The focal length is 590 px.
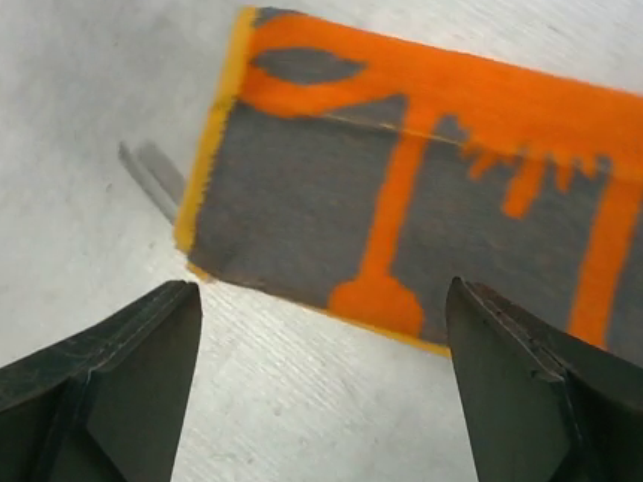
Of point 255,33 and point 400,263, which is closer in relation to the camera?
point 400,263

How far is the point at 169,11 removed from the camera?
287mm

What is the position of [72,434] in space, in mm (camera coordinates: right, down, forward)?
(-33, 25, 78)

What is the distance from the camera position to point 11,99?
12.04 inches

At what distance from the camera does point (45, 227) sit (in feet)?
0.984

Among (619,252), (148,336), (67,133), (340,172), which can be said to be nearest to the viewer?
(148,336)

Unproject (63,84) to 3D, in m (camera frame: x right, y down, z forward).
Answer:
(-0.134, -0.081, 0.299)

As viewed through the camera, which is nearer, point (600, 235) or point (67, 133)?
point (600, 235)

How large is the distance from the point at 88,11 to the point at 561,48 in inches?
9.14

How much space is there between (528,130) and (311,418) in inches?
6.16

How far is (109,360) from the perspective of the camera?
9.2 centimetres

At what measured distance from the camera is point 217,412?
0.279 meters

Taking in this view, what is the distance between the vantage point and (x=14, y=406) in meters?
0.069

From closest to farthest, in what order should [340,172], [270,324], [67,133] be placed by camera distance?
[340,172] < [270,324] < [67,133]

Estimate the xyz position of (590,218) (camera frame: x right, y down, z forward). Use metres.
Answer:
(0.105, -0.009, 0.228)

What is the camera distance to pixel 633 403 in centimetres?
7.1

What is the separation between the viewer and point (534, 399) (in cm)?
9.0

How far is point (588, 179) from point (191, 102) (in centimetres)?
18.2

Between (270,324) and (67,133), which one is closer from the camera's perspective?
(270,324)

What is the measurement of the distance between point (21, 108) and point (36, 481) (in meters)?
0.284

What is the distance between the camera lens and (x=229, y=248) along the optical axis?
0.274 m

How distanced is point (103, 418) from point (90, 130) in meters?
0.238

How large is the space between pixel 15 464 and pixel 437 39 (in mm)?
241
